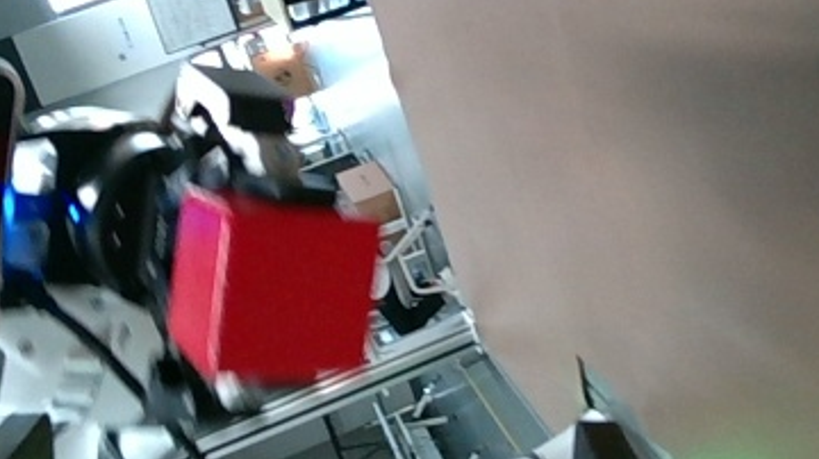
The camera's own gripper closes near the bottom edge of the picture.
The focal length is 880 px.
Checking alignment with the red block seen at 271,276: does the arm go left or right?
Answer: left
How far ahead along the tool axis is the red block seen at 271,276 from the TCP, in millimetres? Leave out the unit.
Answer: 93
